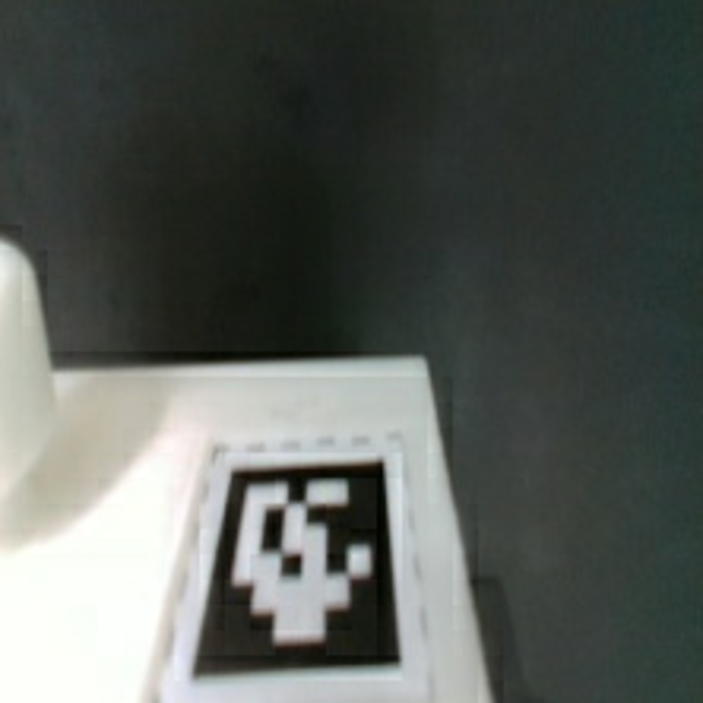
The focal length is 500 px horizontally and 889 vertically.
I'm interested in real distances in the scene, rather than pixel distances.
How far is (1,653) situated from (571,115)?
0.126m

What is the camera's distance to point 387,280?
130mm

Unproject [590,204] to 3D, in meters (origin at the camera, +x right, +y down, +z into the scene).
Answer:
(0.061, -0.021, 0.126)

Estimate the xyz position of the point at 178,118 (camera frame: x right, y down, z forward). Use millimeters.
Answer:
(-41, -31, 118)

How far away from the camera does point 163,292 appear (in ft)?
0.424

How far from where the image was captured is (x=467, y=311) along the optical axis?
13.3 cm

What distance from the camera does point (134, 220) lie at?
0.407 feet

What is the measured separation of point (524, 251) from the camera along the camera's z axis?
0.129 m

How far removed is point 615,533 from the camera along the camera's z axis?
0.154 meters

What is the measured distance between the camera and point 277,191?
12.3 cm

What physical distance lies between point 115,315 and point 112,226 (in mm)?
14

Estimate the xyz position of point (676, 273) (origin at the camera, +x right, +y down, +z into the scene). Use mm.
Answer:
(86, -12, 132)

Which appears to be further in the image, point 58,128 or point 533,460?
point 533,460

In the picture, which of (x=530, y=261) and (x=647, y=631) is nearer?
(x=530, y=261)

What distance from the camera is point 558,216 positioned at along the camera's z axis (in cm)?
12.7

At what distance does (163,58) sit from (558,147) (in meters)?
0.094

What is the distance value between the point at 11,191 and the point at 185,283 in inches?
1.65

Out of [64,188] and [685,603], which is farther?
[685,603]

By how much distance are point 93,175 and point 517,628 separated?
14.4 cm

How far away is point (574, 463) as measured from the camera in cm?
14.7

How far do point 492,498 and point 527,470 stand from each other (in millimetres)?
11
